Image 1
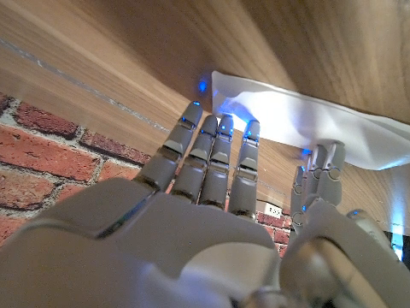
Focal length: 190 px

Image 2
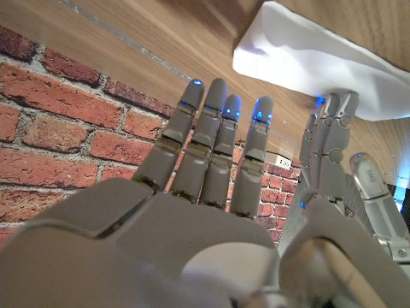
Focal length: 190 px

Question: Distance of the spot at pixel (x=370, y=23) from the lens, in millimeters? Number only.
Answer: 96

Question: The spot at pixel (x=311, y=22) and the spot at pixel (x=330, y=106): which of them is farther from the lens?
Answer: spot at pixel (x=330, y=106)

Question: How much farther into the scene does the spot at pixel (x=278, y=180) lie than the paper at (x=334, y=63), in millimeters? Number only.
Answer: 850

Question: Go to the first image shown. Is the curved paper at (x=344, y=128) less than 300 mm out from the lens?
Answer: yes

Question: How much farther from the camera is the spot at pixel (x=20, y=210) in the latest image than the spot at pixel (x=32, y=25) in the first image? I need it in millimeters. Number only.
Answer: 274

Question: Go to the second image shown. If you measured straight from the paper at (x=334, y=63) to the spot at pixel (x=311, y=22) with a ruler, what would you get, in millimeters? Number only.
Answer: 38

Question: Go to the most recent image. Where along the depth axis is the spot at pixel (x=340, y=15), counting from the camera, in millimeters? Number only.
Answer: 100

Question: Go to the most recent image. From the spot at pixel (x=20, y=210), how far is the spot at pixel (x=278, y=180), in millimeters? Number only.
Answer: 937

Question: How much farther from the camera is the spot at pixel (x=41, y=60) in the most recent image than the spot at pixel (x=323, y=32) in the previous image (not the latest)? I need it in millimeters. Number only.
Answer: 340

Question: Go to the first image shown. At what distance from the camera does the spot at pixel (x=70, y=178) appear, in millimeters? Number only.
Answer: 459

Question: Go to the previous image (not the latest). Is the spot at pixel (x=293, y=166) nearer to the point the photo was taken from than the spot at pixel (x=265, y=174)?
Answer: yes

